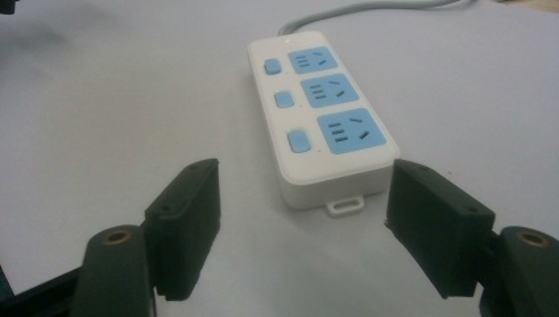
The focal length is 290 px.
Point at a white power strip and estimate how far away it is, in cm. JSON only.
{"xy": [334, 147], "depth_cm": 17.0}
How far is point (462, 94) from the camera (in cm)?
23.6
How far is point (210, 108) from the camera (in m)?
0.248
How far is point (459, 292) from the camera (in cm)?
7.1
